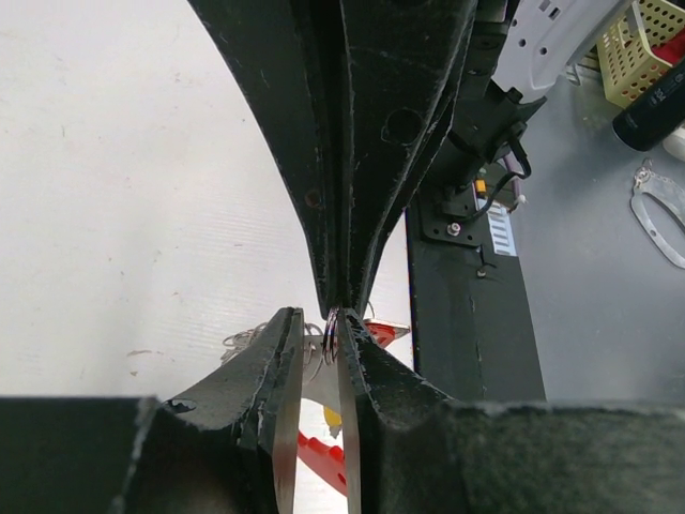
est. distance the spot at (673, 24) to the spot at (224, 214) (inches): 32.5
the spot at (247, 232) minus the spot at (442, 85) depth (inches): 13.5
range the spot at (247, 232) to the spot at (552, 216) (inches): 14.7
